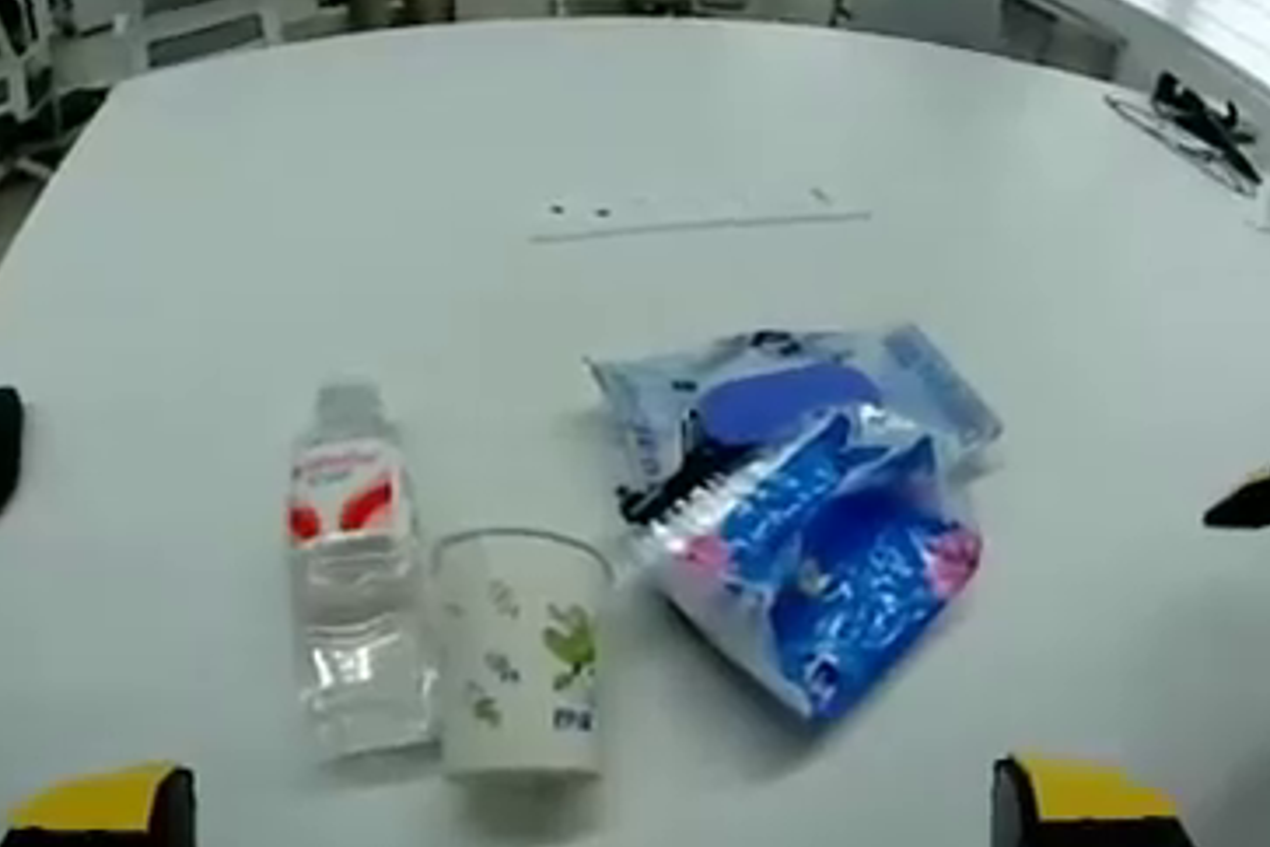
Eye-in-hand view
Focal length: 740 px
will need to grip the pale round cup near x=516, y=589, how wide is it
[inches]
My estimate is 2.0 in.
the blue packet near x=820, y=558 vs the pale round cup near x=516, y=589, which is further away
The blue packet is farther.
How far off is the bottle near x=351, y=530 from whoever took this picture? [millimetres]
About 264 mm from the camera.
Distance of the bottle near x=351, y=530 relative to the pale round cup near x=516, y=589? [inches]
It's about 2.7 in.
